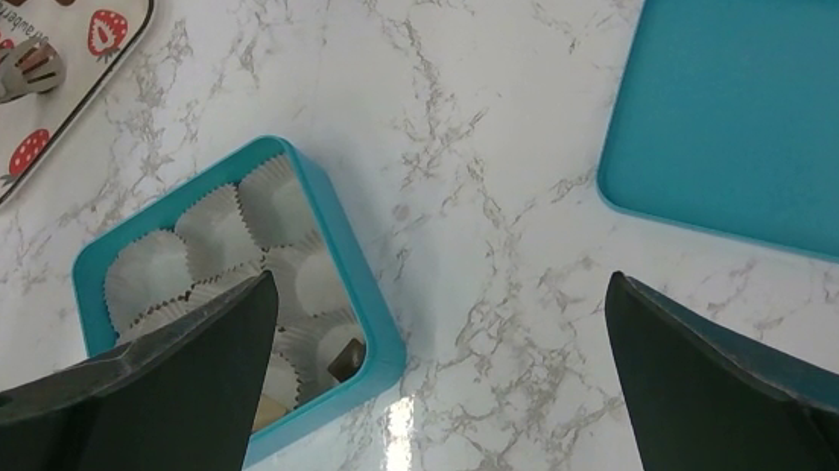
distance, fingertips to the tray at x=774, y=116:
12.6 inches
